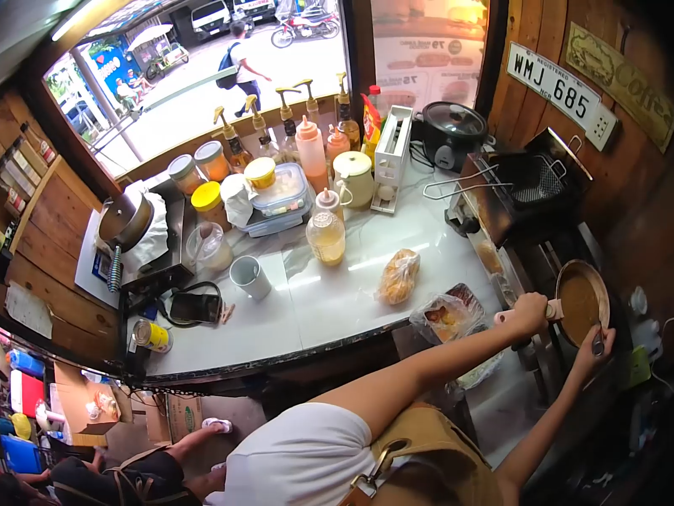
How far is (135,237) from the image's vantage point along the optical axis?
0.523 meters

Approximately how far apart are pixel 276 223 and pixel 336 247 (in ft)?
0.621

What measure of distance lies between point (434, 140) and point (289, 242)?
565 mm

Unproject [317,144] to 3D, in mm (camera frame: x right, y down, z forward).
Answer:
(-52, -303, 684)

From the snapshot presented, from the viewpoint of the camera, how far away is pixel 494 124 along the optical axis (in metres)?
0.809

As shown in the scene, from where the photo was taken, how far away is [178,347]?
0.581 metres

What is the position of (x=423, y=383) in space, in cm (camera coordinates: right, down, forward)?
(12.7, 18.5, 32.2)

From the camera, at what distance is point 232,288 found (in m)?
0.663

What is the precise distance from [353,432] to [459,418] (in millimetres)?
448

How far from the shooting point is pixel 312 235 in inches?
22.37

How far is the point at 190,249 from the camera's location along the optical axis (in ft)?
2.065

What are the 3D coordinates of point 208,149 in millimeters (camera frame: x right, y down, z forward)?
(-369, -302, 647)

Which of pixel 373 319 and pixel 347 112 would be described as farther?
pixel 347 112

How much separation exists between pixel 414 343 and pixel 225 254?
53.7 cm

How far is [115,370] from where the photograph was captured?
495 mm

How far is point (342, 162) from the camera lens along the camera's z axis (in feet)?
2.176

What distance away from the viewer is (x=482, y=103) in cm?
79.9

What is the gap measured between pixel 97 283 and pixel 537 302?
43.59 inches

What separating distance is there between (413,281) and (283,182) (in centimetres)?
43.5
